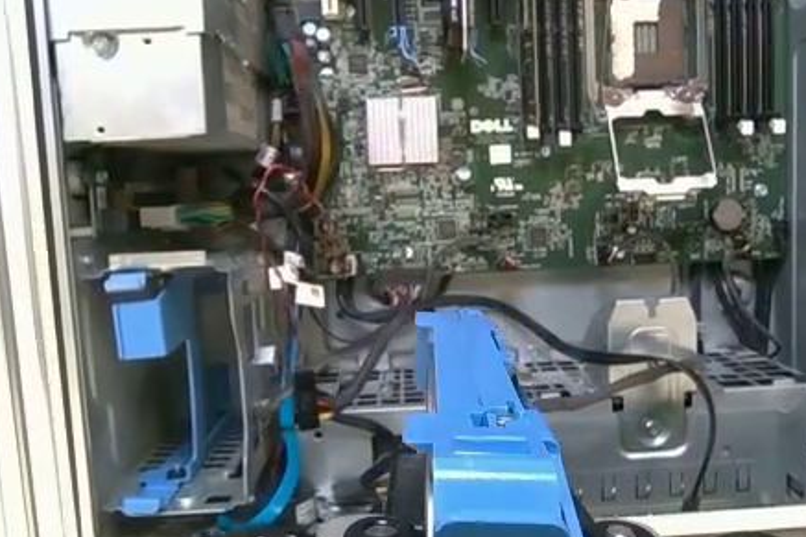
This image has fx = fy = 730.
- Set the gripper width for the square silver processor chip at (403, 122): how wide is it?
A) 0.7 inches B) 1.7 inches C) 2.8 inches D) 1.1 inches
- B
